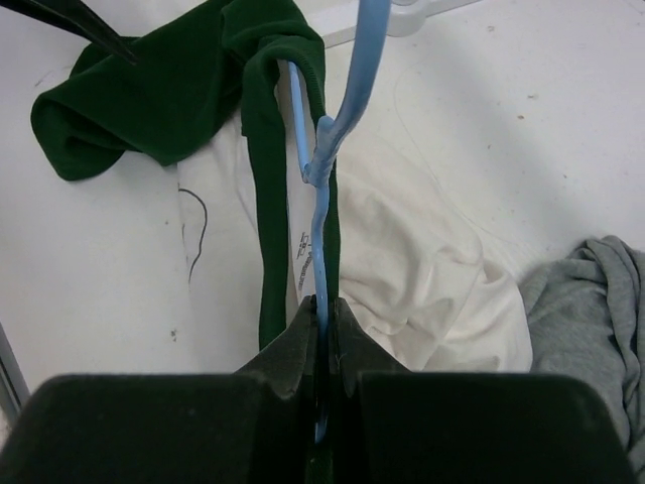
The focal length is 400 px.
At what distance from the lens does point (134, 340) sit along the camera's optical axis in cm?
32.0

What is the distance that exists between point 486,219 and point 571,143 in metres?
0.118

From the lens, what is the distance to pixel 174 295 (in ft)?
1.083

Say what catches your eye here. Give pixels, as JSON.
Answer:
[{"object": "light-blue hanger", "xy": [353, 80]}]

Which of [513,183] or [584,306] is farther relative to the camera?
[513,183]

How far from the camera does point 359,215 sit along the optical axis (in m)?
0.335

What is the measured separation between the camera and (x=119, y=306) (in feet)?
1.076

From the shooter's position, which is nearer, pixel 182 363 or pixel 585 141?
pixel 182 363

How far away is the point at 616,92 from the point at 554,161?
106 mm

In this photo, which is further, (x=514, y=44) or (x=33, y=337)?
(x=514, y=44)

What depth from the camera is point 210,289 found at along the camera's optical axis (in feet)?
1.087

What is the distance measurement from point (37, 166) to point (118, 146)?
9.0 centimetres

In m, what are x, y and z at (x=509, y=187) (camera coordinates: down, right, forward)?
(-0.052, 0.165, 0.357)

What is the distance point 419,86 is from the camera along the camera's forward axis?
1.277 ft

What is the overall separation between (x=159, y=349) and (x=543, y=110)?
16.16 inches

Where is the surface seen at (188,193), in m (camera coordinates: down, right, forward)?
(-0.046, -0.123, 0.352)

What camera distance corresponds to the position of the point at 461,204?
352 mm

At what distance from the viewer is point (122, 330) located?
322 millimetres
